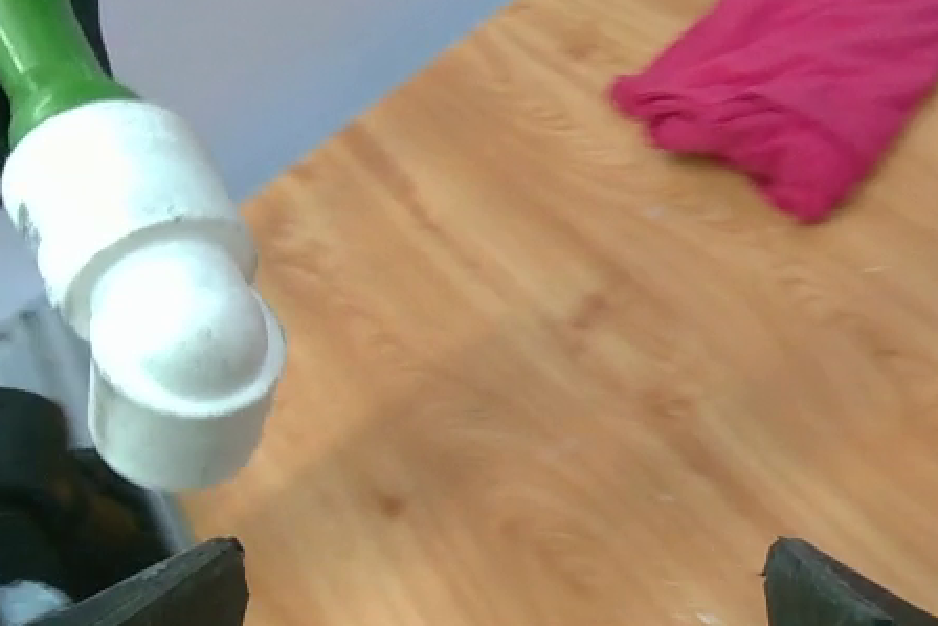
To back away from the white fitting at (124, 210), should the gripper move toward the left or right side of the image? right
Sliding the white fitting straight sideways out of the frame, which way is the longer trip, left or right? right
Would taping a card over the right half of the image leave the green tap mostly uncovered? yes
